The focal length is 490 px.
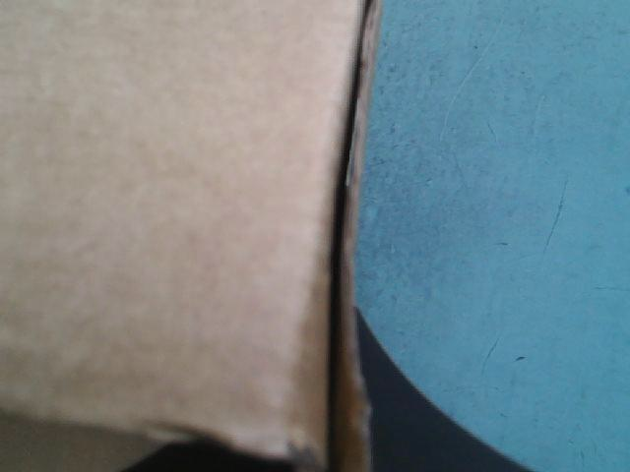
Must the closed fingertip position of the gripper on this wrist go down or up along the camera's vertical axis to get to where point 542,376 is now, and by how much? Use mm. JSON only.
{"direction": "down", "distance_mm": 43}

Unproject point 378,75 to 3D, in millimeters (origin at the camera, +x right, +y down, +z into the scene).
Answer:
(38, -81, 286)

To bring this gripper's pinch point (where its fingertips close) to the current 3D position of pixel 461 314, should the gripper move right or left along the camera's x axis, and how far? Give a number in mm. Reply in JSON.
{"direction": "right", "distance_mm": 70}

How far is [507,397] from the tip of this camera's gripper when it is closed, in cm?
14.4

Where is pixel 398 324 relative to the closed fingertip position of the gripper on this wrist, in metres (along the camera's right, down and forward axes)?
(0.040, 0.022, 0.115)

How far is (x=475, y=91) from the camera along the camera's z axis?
0.921ft

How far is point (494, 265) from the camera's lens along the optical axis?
246 millimetres

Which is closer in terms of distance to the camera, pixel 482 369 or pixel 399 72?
pixel 482 369

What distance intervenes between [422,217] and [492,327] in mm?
64

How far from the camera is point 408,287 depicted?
243mm

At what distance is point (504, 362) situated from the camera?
23.0 cm

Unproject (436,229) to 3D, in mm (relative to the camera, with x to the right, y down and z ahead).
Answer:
(64, 8, 253)

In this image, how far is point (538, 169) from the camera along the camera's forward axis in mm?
263

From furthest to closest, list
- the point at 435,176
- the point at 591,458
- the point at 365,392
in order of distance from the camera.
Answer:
the point at 435,176, the point at 591,458, the point at 365,392

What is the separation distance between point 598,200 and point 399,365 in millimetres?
136

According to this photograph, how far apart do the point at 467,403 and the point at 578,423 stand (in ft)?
0.161

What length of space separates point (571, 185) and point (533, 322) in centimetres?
7.7

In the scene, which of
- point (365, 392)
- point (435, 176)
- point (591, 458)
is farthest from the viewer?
point (435, 176)

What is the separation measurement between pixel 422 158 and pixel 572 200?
7.9 cm

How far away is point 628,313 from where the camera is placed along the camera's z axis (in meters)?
0.235

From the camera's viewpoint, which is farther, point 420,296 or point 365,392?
point 420,296

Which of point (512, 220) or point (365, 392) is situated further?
point (512, 220)

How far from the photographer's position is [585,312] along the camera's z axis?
0.775ft

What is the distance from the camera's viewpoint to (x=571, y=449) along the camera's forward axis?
216mm

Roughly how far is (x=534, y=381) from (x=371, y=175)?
0.127 metres

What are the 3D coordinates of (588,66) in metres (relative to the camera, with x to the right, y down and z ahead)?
(0.158, -0.085, 0.283)

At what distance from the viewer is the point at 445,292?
0.793 feet
